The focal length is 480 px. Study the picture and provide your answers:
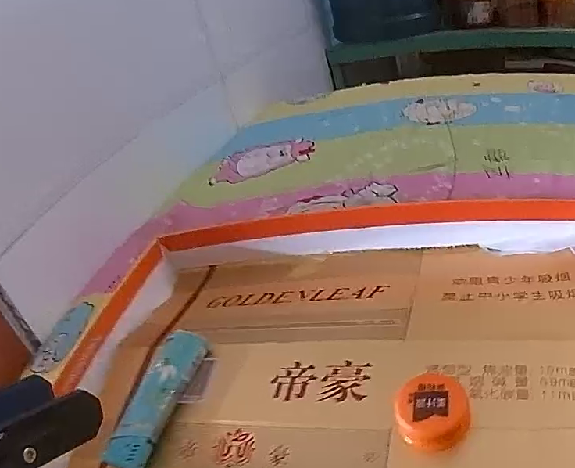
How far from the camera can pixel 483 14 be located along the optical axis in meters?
0.99

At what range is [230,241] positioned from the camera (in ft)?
1.07

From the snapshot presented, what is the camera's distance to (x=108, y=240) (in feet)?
1.50

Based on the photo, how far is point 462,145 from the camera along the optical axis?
42.0 centimetres

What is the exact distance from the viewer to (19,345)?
347 mm

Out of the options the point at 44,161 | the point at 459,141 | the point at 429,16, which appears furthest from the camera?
the point at 429,16

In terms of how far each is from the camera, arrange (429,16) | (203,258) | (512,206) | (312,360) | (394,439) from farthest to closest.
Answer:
1. (429,16)
2. (203,258)
3. (512,206)
4. (312,360)
5. (394,439)

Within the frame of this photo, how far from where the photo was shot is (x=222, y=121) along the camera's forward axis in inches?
26.57

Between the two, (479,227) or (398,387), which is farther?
(479,227)

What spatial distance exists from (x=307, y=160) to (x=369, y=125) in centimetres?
9.7

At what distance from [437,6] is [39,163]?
3.225ft

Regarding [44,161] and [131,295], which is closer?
[131,295]

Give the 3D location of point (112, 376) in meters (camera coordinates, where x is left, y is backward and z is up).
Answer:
(0.108, -0.268, -0.077)

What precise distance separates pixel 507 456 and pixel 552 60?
1.83 m

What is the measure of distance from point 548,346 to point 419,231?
0.365ft

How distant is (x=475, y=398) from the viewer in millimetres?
176

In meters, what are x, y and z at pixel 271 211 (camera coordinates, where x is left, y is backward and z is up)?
(0.013, -0.396, 0.019)

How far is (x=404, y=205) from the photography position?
0.905 feet

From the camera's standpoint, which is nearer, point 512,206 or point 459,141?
point 512,206

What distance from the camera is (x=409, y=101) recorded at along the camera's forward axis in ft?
1.91

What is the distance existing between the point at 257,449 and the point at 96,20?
18.22 inches

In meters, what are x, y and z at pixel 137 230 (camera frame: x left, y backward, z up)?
(0.153, -0.478, 0.011)

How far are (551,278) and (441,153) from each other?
0.690 ft
